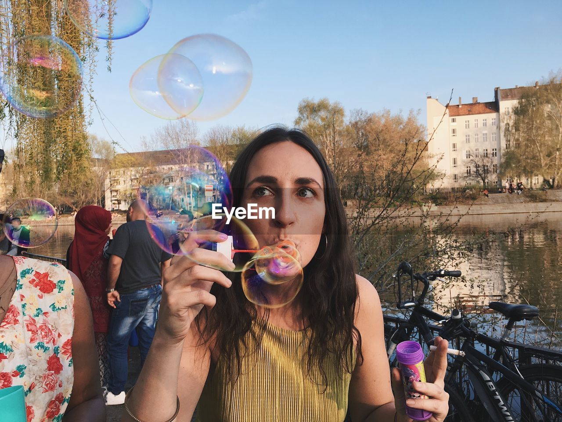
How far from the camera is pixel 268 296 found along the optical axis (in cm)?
180

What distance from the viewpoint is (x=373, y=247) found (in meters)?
5.81

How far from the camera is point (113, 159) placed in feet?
64.7

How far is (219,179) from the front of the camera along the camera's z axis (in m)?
2.65

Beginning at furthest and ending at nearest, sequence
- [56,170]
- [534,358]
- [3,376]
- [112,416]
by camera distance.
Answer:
[56,170] → [112,416] → [534,358] → [3,376]

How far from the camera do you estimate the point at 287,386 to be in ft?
5.37

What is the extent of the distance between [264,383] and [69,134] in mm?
5143

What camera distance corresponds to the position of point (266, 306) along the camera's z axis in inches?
70.0

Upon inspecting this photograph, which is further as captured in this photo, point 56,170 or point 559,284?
point 559,284

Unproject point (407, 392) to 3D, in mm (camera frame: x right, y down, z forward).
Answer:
(408, 584, 1317)

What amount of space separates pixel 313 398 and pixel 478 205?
3781cm

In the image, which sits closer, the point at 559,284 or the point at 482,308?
the point at 482,308

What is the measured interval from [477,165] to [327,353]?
72.4 m

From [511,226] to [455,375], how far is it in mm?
22277

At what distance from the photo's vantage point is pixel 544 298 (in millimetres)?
8547

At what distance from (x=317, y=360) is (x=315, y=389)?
0.11 metres

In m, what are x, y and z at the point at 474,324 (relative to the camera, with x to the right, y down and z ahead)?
(2.35, 1.38, 4.97)

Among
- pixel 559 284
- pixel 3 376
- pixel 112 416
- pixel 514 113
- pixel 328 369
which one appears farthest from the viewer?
pixel 514 113

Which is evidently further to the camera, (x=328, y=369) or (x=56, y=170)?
(x=56, y=170)

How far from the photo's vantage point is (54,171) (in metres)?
5.73

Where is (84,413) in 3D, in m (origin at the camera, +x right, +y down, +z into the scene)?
(-0.72, 0.74, 1.50)

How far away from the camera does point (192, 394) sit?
154 cm

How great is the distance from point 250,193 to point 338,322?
26.3 inches
